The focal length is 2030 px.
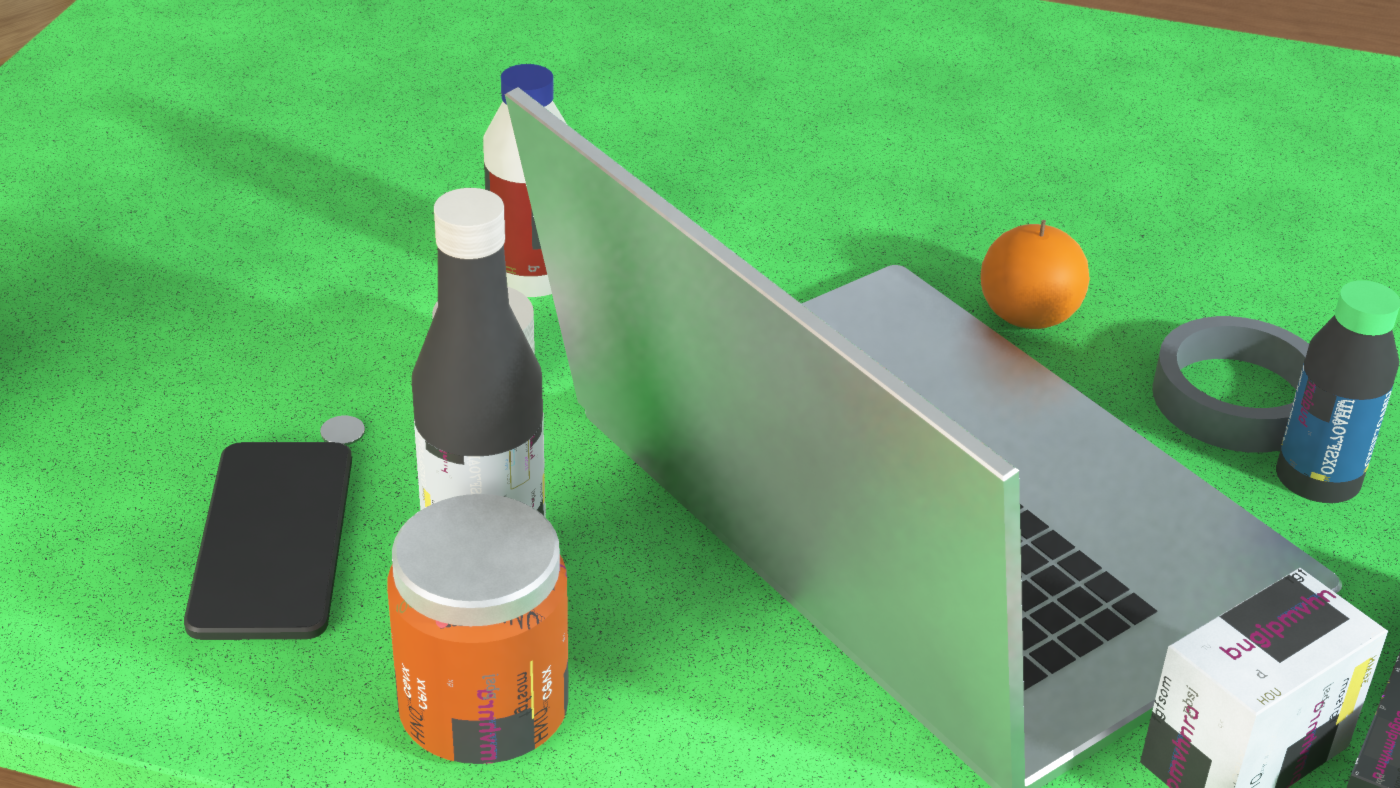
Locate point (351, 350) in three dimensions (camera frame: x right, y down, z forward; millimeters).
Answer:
(-201, -25, 1175)

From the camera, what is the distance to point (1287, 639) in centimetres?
90.3

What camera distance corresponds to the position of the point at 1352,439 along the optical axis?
106.9 cm

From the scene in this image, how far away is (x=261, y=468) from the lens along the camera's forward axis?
42.49 inches

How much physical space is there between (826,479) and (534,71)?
0.374 m

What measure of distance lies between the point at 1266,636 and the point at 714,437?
27.3 centimetres

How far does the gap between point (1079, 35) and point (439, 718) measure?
82.0 cm

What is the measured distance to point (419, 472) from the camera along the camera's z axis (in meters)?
0.959

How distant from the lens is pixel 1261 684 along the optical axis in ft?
2.892

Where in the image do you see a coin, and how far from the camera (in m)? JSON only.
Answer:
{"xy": [342, 430], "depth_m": 1.116}

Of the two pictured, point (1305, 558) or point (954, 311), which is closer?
point (1305, 558)

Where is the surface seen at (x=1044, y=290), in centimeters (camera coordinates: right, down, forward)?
(19.9, -6.0, 117.4)

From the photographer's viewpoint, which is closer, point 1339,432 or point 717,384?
point 717,384

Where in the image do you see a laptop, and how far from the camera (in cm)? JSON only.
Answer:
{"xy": [893, 472], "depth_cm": 84.3}

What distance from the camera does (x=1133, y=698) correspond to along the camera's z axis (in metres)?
0.963

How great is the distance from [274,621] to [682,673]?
20.0cm

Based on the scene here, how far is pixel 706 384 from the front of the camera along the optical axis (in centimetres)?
96.2

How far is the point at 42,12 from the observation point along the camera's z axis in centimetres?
203.9

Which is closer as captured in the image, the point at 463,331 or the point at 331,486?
the point at 463,331
